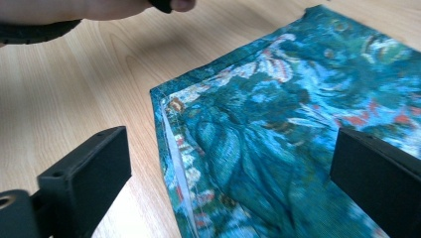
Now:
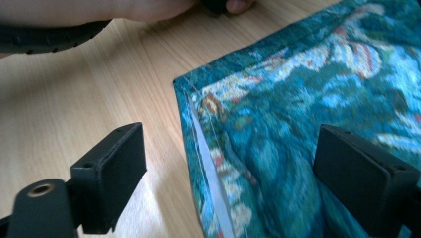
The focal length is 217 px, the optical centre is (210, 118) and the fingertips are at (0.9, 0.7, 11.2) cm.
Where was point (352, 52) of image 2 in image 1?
[272, 65]
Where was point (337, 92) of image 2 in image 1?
[262, 92]
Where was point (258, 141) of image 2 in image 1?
[202, 123]
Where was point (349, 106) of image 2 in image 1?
[271, 101]
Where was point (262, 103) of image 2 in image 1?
[209, 100]
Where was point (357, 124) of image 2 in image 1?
[275, 112]
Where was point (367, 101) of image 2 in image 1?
[283, 97]
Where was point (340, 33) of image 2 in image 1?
[266, 53]
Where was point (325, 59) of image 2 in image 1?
[253, 70]
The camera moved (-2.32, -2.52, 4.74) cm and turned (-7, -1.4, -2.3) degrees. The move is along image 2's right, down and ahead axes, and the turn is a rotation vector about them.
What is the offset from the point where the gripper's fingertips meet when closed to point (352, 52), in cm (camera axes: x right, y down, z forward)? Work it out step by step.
In image 1: (272, 65)
Lens distortion: small
With the camera's turn undone = (272, 65) rotated by (7, 1.4, 2.3) degrees = (283, 38)
Disparity in x = 283 - 352 = -69 px
Pixels from centre = 283 - 210 = 73 px
Depth = (focal length * move right - pixels from centre * move ahead) / disparity = (217 * (-2.32) - 73 * 4.74) / (-69) = (-503.44 - 346.02) / (-69) = -849.46 / (-69) = 12.3 cm
Right of the camera ≈ 8.2 cm
Down from the camera ≈ -3.8 cm
Offset = (right, down, depth) - fingertips = (8.2, -3.8, 12.3) - (0.9, 0.7, 11.2) = (7.3, -4.5, 1.1) cm
Between the fingers? no
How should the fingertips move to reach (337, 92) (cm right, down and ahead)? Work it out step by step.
In image 1: (262, 92)
Lens distortion: small
With the camera's turn undone = (262, 92) rotated by (7, 1.4, 2.3) degrees = (270, 67)
Disparity in x = 270 - 337 = -67 px
Pixels from centre = 270 - 210 = 60 px
Depth = (focal length * move right - pixels from centre * move ahead) / disparity = (217 * (-2.32) - 60 * 4.74) / (-67) = (-503.44 - 284.4) / (-67) = -787.84 / (-67) = 11.8 cm
Right of the camera = (x - centre x) * depth / focal length = (337 - 210) * 11.8 / 217 = 6.9 cm
Down from the camera = (y - centre y) * depth / focal length = (92 - 118) * 11.8 / 217 = -1.4 cm
Offset = (right, down, depth) - fingertips = (6.9, -1.4, 11.8) - (0.9, 0.7, 11.2) = (6.0, -2.1, 0.6) cm
Between the fingers? no
